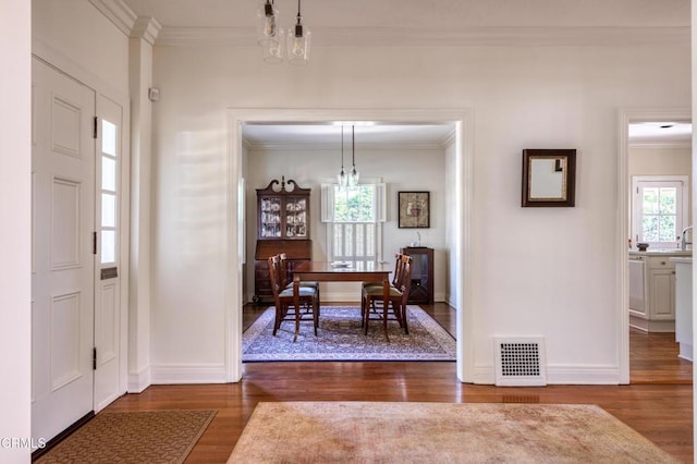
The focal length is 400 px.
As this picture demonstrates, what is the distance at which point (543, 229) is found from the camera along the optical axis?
120 inches

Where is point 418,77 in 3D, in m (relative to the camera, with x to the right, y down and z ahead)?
(0.54, -1.19, 3.07)

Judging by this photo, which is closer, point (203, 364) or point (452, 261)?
point (203, 364)

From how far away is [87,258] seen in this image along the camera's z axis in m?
2.43

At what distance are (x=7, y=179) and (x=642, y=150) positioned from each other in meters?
7.50

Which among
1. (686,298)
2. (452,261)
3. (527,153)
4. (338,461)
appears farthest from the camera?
(452,261)

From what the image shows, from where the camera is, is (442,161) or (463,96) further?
(442,161)

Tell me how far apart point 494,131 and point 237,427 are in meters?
2.71

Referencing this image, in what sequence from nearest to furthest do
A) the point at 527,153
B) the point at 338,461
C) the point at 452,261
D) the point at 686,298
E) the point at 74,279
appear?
the point at 338,461 → the point at 74,279 → the point at 527,153 → the point at 686,298 → the point at 452,261

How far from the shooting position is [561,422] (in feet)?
7.84

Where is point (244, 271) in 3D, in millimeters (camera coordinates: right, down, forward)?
(-1710, 654, 6516)

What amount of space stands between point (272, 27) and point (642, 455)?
2.82 m

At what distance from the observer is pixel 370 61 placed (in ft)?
10.1

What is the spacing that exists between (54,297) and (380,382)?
217 cm

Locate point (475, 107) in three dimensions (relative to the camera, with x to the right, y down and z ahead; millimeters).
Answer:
(976, -959, 3049)

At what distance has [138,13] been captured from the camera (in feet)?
9.15

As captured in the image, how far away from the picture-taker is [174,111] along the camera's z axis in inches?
120

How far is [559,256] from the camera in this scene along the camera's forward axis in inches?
119

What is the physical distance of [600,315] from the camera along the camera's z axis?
302 centimetres

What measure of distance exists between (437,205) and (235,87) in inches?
166

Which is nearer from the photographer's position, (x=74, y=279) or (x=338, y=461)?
(x=338, y=461)

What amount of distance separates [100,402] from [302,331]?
7.21 ft

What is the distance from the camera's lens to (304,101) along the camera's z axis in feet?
10.1
